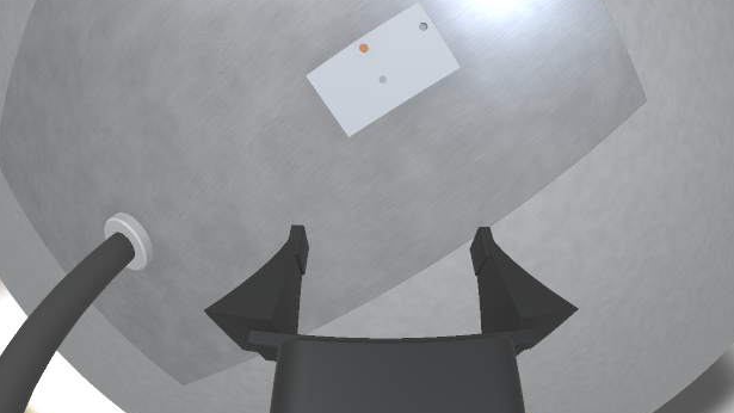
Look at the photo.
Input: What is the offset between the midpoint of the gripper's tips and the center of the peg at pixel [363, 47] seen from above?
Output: Roughly 97 millimetres
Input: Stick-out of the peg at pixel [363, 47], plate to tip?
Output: Roughly 6 millimetres
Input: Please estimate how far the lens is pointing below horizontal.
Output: Roughly 64 deg
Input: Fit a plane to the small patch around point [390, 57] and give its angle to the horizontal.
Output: Roughly 0 deg
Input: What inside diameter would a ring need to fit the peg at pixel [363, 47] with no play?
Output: Roughly 8 millimetres
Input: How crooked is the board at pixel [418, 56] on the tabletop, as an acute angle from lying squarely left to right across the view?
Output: Roughly 34 deg
